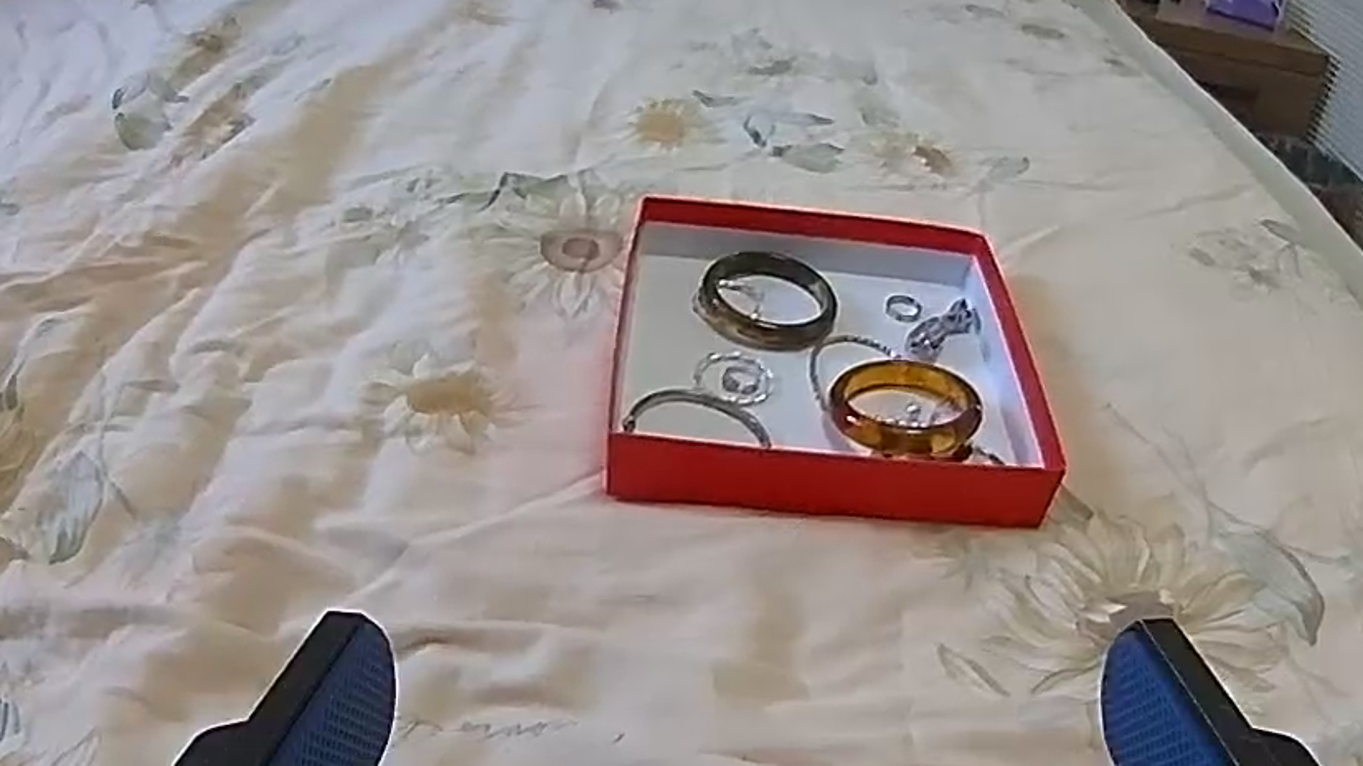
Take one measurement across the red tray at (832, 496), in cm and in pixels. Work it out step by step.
Physical size ~ 22.2 cm
Edges: (612, 346), (1041, 379)
Size in the image = sqrt((1041 - 612)**2 + (379 - 346)**2) = 430 px
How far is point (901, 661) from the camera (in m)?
0.387
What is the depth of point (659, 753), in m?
0.336
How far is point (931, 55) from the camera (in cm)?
100.8
